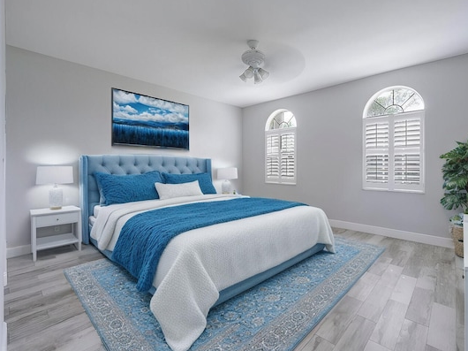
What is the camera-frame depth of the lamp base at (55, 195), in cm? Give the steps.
Edges: (56, 184), (56, 209)
True size parallel to the image plane ~ 30.3 cm
Size in the image = 209 - 184 = 25 px
Focal length ~ 240 px
Distance from the camera = focal length * true size / size in the image = 240 * 30.3 / 25 = 290.9 cm
